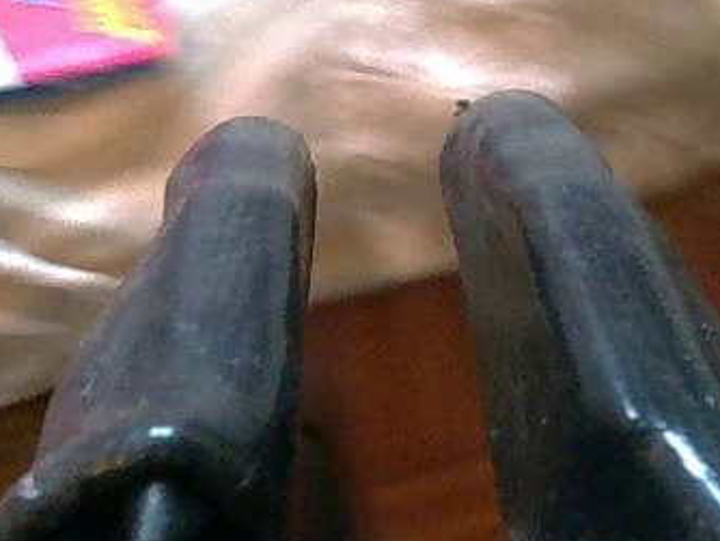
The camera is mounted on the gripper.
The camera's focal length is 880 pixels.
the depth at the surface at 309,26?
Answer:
27.9 cm or so.
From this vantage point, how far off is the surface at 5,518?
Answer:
Depth: 6.3 cm.
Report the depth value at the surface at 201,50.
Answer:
Depth: 27.5 cm.
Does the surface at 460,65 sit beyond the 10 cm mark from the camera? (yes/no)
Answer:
yes
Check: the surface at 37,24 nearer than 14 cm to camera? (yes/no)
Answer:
no
